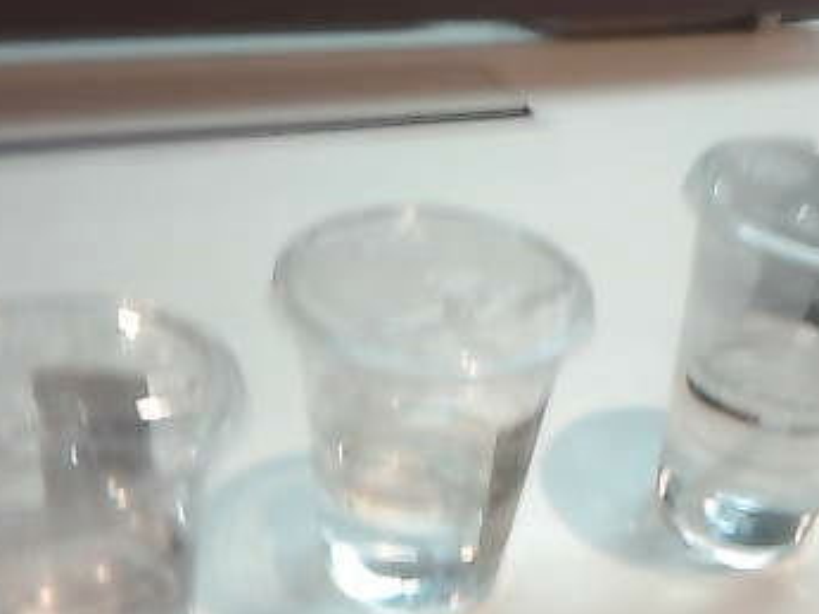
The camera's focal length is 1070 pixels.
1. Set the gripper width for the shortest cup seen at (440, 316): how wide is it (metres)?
0.075
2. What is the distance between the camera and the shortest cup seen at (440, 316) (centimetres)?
31.1
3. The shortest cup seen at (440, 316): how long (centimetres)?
13.5
